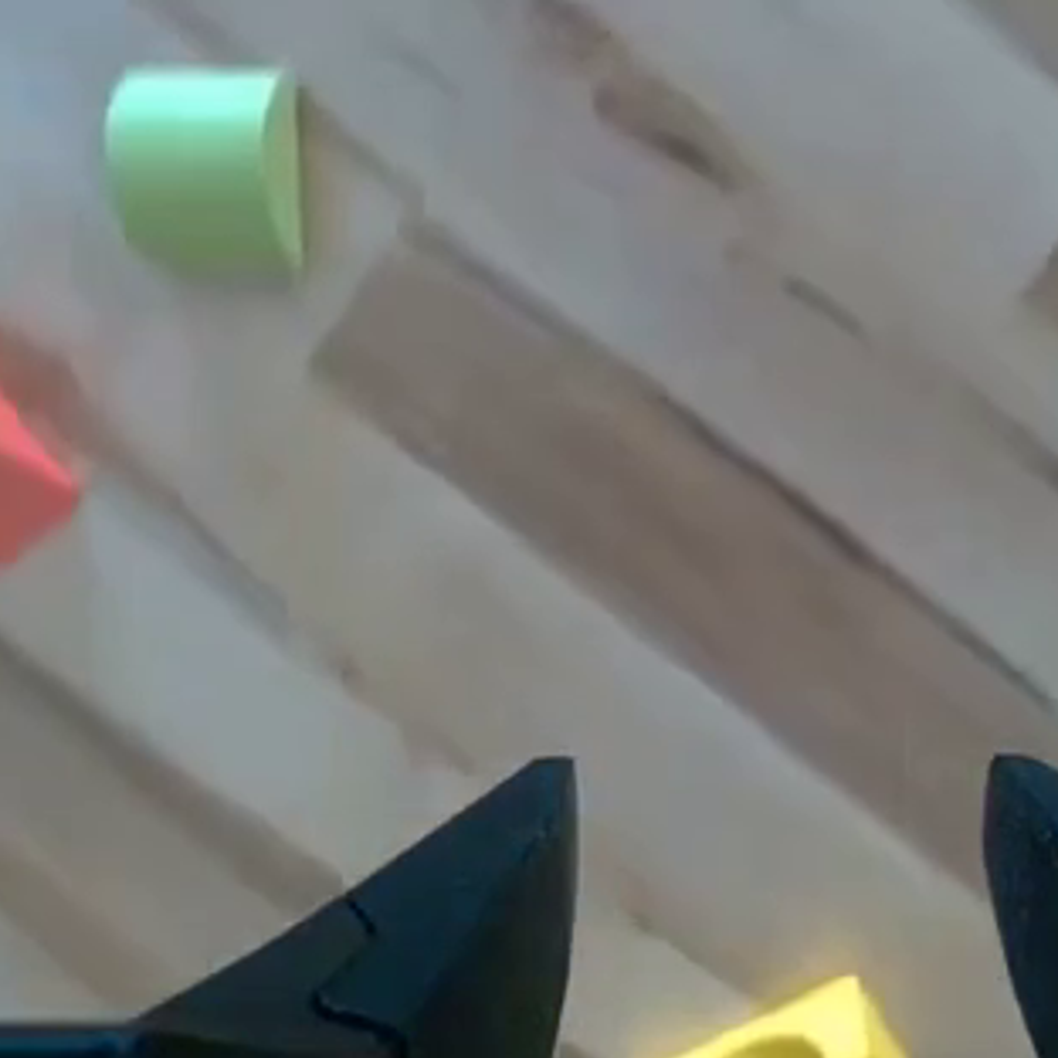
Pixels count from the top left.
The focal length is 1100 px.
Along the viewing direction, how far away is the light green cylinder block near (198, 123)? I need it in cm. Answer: 19.5 cm from the camera.
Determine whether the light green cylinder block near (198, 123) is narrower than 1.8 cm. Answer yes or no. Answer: No
